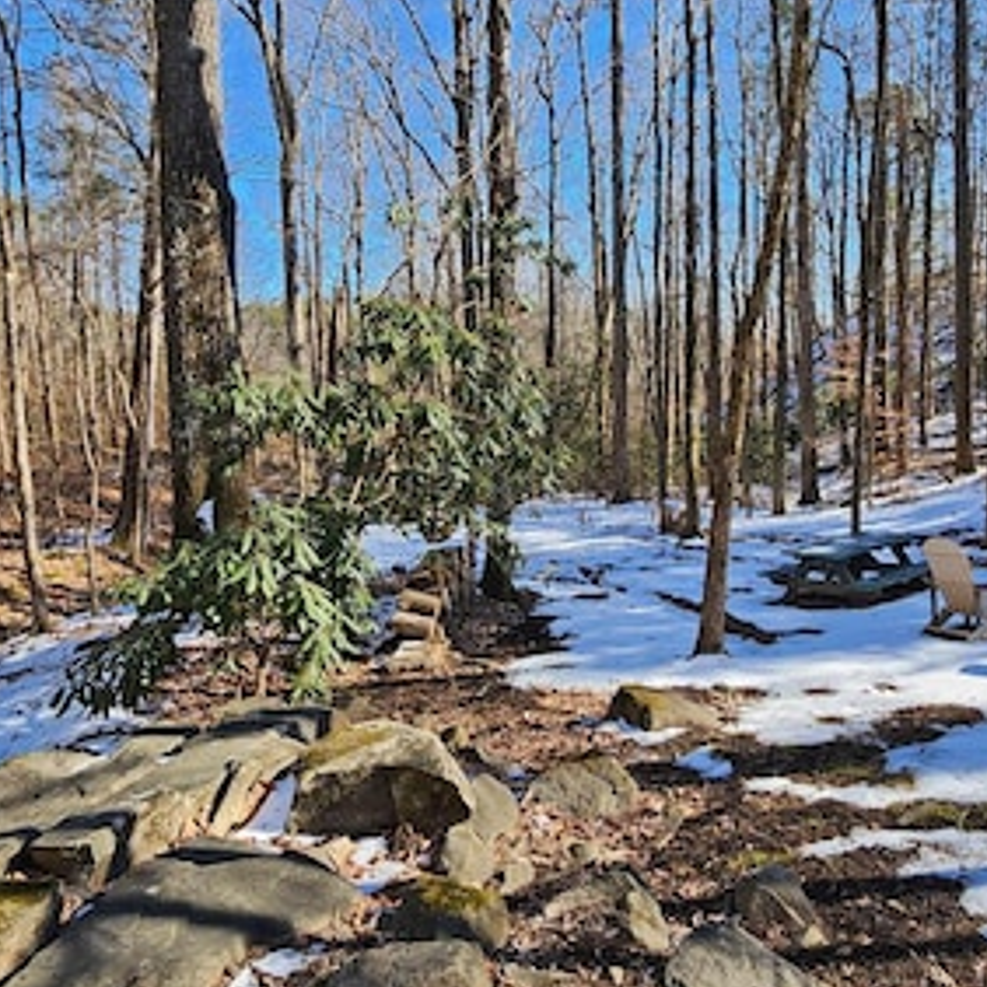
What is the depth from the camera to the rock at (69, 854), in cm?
337.3
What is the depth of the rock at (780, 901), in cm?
334.6
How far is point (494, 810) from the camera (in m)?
4.055
